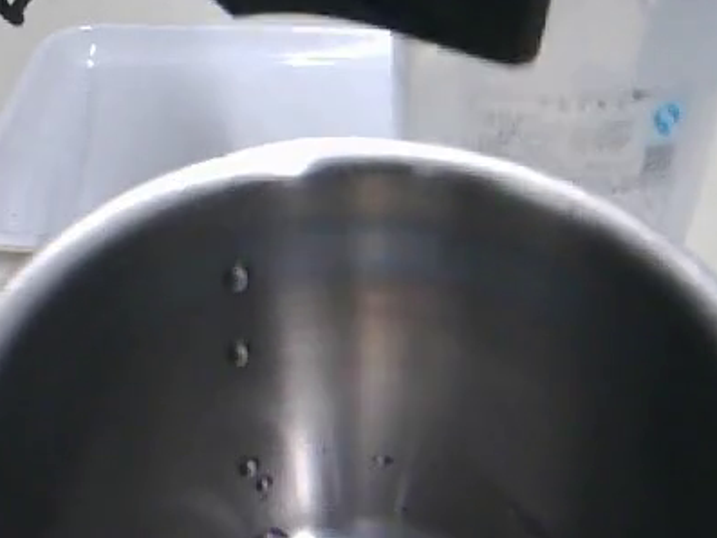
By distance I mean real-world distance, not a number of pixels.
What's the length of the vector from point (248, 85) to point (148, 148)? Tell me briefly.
Point (148, 148) lies at a distance from point (248, 85) of about 3.0in.
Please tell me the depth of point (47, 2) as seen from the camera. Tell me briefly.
From the lens, point (47, 2) is about 20.3in away.
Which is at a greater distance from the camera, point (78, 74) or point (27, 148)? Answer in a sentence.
When point (78, 74) and point (27, 148) are compared by camera distance, the farther is point (78, 74).
